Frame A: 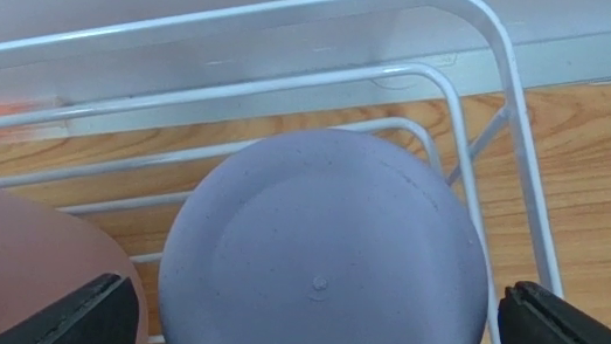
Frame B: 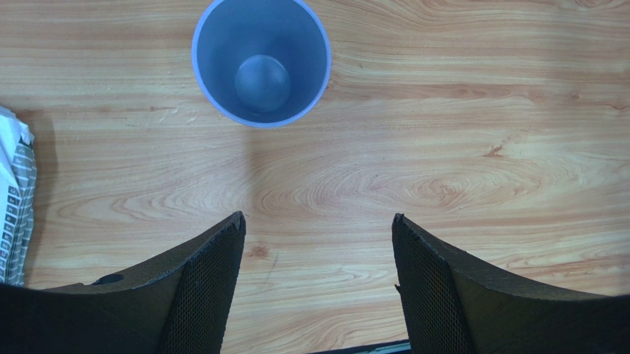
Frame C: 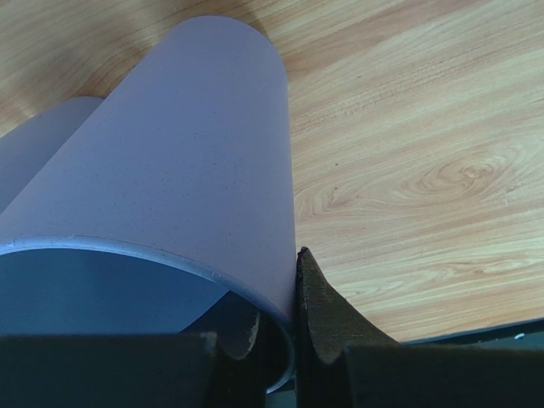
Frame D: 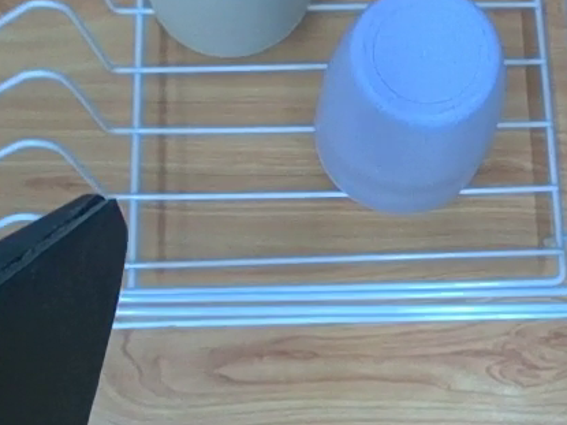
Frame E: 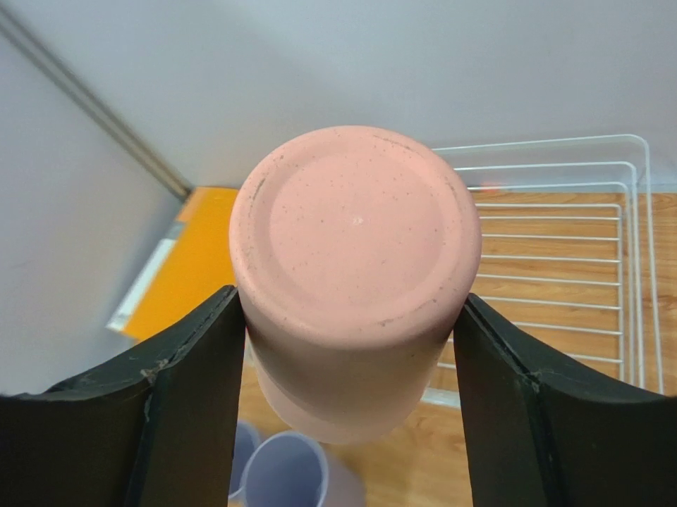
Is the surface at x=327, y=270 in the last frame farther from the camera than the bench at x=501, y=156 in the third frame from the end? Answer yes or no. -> No
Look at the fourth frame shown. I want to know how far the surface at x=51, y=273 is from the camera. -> Approximately 12.3 cm
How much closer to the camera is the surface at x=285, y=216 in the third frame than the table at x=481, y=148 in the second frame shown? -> 21.7 cm
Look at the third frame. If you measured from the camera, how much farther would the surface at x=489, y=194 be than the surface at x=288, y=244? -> Approximately 13.4 cm
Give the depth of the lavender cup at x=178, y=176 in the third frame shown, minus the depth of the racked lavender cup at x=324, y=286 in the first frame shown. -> -3.5 cm
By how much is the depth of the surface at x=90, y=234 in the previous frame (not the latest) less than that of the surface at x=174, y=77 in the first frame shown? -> 17.2 cm
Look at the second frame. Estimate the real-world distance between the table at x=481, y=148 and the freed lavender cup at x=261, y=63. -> Approximately 23.7 cm
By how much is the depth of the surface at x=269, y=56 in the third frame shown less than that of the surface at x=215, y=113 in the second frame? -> 10.6 cm
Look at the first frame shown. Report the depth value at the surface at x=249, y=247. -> Approximately 13.6 cm
